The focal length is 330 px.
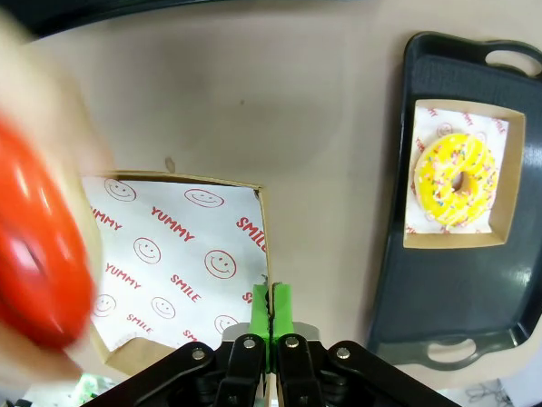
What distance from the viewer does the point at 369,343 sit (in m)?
0.37

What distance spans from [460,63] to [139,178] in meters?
0.32

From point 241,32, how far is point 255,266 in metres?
0.23

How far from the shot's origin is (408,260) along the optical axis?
13.68 inches

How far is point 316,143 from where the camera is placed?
0.32 m

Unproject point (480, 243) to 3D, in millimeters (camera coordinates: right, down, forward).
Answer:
(228, 42, 306)

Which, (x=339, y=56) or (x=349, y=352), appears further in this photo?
(x=339, y=56)

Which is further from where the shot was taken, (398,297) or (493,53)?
(398,297)

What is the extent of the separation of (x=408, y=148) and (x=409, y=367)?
32.5cm

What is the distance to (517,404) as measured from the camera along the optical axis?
1276 mm

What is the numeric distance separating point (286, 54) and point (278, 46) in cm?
1.1

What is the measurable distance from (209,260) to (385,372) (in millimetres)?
93

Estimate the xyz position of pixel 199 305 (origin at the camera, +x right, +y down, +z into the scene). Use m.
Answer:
(-0.038, 0.054, 0.167)

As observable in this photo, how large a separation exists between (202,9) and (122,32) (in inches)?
3.46

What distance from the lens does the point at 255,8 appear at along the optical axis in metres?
0.28

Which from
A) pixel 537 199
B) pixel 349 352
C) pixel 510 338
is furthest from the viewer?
pixel 510 338

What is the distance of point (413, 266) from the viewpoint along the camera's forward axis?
35.0 centimetres

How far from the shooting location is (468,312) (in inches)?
14.66

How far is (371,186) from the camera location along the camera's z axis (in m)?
0.33

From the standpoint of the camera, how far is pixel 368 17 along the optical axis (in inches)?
10.73

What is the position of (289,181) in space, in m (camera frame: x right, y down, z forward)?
(0.018, -0.022, 0.330)

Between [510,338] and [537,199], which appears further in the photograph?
[510,338]

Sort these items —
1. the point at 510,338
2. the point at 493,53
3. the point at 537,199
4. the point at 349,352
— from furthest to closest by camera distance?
1. the point at 510,338
2. the point at 537,199
3. the point at 493,53
4. the point at 349,352
